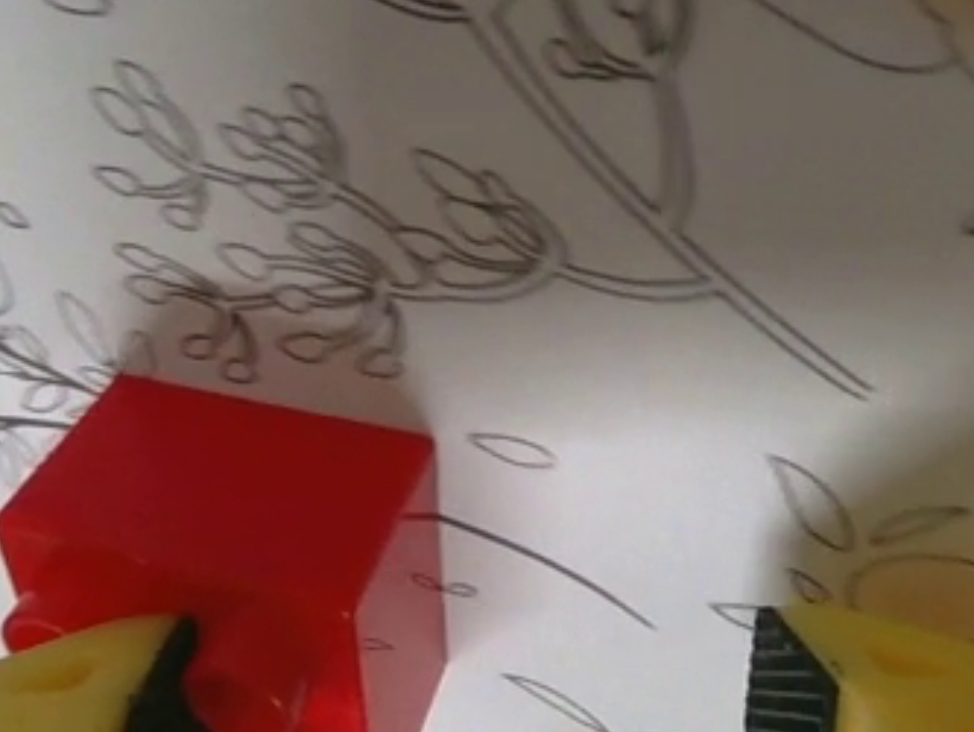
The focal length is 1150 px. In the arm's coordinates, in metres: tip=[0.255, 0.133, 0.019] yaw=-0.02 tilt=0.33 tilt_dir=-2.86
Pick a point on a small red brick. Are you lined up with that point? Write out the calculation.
Small red brick: at (244, 551)
Going straight down, the gripper lands at: (522, 560)
Error right in the image ≈ -0.018 m
Error up in the image ≈ 0.012 m
Image right, in the arm's axes = (cos(yaw), sin(yaw)) = (cos(-0.02), sin(-0.02)) = (1.000, -0.020)
Image up, in the arm's axes = (-sin(yaw), cos(yaw)) = (0.020, 1.000)
Move = error right × image right + error up × image up = -0.018 × (1.000, -0.020) + 0.012 × (0.020, 1.000) = (-0.018, 0.012) m
Goal = tip + move = (0.255, 0.133) + (-0.018, 0.012) = (0.237, 0.145) m
Length of the move = √((-0.018)² + 0.012²) = 0.022 m
Lined up (within 0.02 m)? 0.022 ≥ 0.02, so no
